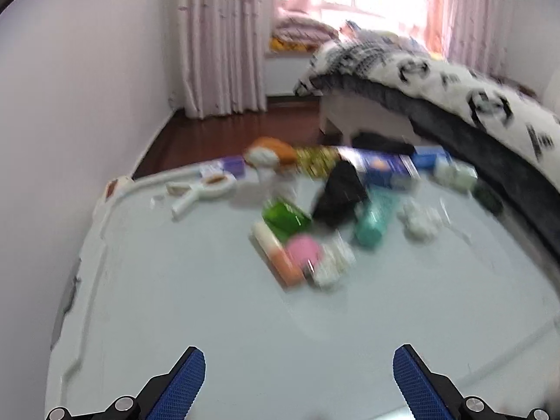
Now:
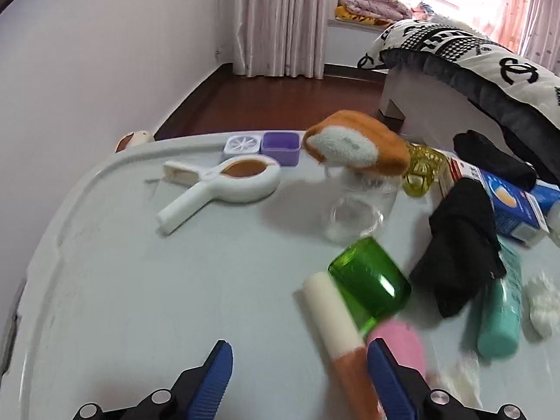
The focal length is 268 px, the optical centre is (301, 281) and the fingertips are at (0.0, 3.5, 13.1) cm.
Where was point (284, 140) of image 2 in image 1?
[234, 161]
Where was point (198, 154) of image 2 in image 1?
[183, 178]
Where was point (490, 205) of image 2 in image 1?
[353, 167]
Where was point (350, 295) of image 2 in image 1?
[276, 229]
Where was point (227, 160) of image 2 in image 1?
[204, 177]
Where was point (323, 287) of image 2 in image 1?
[260, 227]
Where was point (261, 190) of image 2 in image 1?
[226, 190]
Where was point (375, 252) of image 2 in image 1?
[287, 206]
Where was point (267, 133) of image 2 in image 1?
[223, 159]
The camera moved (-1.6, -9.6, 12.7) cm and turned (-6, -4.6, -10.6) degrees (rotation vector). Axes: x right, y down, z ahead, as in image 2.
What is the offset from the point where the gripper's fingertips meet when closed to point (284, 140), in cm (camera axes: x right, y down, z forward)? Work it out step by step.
Match in image 1: (234, 161)
Lens distortion: too large to triangulate
Depth ≈ 20.0 cm
Right of the camera ≈ -1.3 cm
Down from the camera ≈ -11.6 cm
Offset = (right, down, depth) - fingertips = (-1.3, -11.6, 20.0) - (0.0, 3.5, 13.1) = (-1.3, -15.1, 6.9) cm
Is that point where the fingertips would close? no
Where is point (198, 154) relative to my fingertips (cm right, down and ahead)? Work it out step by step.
Match in image 1: (183, 178)
Lens distortion: too large to triangulate
Depth ≈ 20.3 cm
Right of the camera ≈ -9.0 cm
Down from the camera ≈ -11.0 cm
Offset = (right, down, depth) - fingertips = (-9.0, -11.0, 20.3) - (0.0, 3.5, 13.1) = (-9.0, -14.5, 7.2) cm
Is that point where the fingertips would close? no
